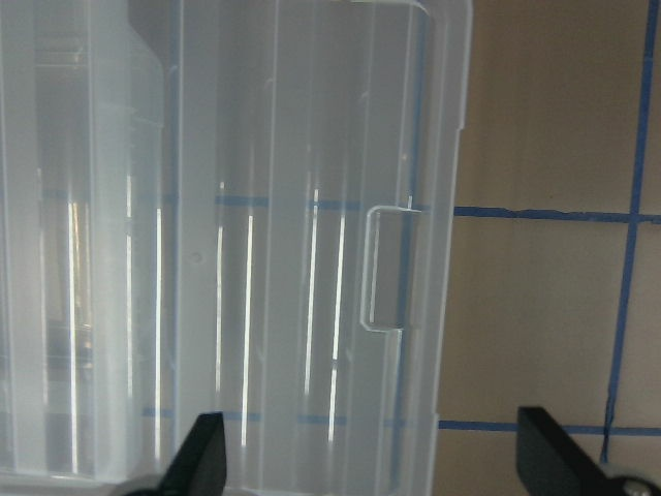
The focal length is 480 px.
Input: Need depth of pixel x=384, y=217 from the camera. (Unit: mm) Digits only.
Output: 506
Input: Compute the norm of the vector from pixel x=257, y=105 to pixel x=201, y=112. (Unit: mm) Digits only.
Output: 58
Input: How far is pixel x=632, y=345 from me, looking through this camera? (Unit: mm) Digits only.
Output: 520
